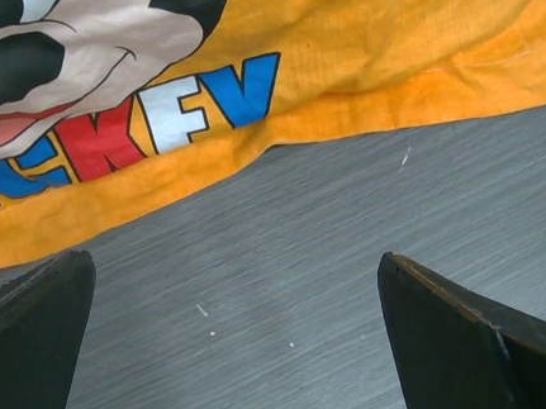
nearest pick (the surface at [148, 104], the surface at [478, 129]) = surface at [148, 104]
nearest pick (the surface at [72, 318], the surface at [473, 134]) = surface at [72, 318]
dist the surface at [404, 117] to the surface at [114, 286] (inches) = 10.0
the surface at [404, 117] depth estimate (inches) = 15.3
